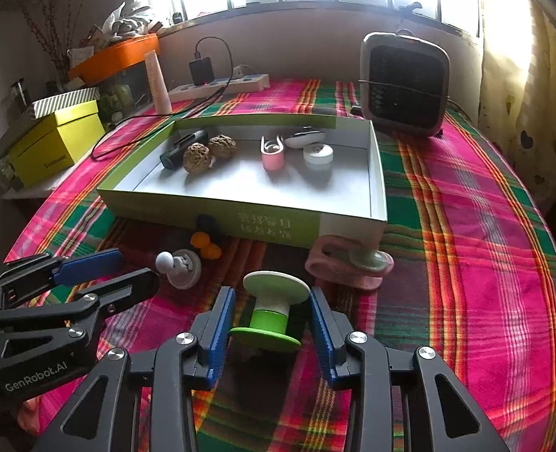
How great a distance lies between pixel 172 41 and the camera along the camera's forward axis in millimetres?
481

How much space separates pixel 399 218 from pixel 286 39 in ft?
1.824

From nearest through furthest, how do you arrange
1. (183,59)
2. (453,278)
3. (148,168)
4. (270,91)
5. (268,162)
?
1. (453,278)
2. (268,162)
3. (148,168)
4. (270,91)
5. (183,59)

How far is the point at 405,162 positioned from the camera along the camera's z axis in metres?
0.218

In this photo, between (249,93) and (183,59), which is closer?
(249,93)

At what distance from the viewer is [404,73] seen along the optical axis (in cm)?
20.7

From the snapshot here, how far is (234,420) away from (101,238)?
0.651 feet

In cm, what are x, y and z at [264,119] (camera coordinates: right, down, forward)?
(-1.4, -11.7, 24.1)

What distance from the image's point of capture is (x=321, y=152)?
0.655 feet

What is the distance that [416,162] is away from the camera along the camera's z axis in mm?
219

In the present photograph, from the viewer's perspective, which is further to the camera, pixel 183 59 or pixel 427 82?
pixel 183 59

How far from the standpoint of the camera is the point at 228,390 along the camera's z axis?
0.321 ft

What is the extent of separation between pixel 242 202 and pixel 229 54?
1.968 feet

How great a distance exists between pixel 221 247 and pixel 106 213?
0.512 ft

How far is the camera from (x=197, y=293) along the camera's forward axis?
0.456ft

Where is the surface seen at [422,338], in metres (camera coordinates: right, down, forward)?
(0.084, 0.063, 0.106)

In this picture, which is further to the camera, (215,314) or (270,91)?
(270,91)

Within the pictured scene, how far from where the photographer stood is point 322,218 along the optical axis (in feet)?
0.420

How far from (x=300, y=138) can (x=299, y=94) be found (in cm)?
25.8

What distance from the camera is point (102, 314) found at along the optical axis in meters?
0.083

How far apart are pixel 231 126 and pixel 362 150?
150 millimetres

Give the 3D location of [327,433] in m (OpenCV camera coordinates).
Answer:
(0.025, 0.099, 0.079)

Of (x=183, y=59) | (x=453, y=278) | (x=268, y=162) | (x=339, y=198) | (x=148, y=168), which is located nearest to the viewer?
(x=453, y=278)
